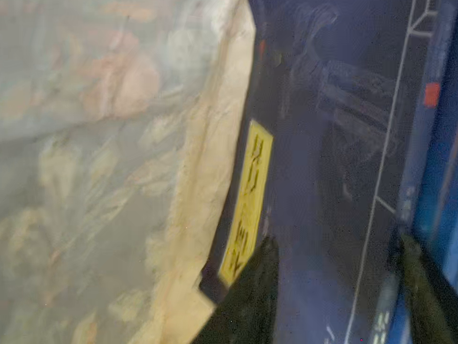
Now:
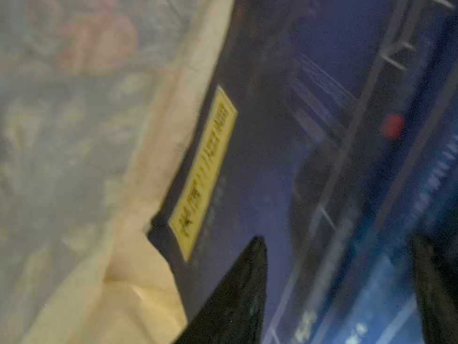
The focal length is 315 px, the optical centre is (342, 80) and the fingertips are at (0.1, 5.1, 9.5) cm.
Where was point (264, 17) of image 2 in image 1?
[286, 42]
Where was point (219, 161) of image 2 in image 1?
[261, 192]
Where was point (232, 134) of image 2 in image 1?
[271, 160]
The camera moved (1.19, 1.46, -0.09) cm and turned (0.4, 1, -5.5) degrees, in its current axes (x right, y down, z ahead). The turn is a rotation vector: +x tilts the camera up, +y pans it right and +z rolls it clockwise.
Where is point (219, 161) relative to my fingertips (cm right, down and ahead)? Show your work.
Same point in image 1: (261, 192)
Lens distortion: small
Corrected for the turn = (261, 192) rotated by (-0.4, -1, 5.5) degrees = (244, 186)
Disparity in x = 244 - 219 = 25 px
Pixels from centre = 244 - 342 = -98 px
Depth = (focal length × move right - pixels from centre × move ahead) / disparity = (315 × 1.19 - (-98) × (-0.09)) / 25 = (374.85 - 8.82) / 25 = 366.03 / 25 = 14.6 cm
Right of the camera ≈ -5.7 cm
Down from the camera ≈ 3.5 cm
From the fingertips = (right, down, depth) - fingertips = (-5.7, 3.5, 14.6) - (0.1, 5.1, 9.5) = (-5.8, -1.6, 5.1) cm
Between the fingers? no
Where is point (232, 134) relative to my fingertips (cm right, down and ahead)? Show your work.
Same point in image 1: (271, 160)
Lens distortion: small
Corrected for the turn = (271, 160) rotated by (-0.4, -1, 5.5) degrees = (258, 155)
Disparity in x = 258 - 232 = 26 px
Pixels from centre = 258 - 342 = -84 px
Depth = (focal length × move right - pixels from centre × move ahead) / disparity = (315 × 1.19 - (-84) × (-0.09)) / 26 = (374.85 - 7.56) / 26 = 367.29 / 26 = 14.1 cm
Right of the camera ≈ -4.9 cm
Down from the camera ≈ 2.2 cm
From the fingertips = (right, down, depth) - fingertips = (-4.9, 2.2, 14.1) - (0.1, 5.1, 9.5) = (-5.0, -2.9, 4.6) cm
Between the fingers? no
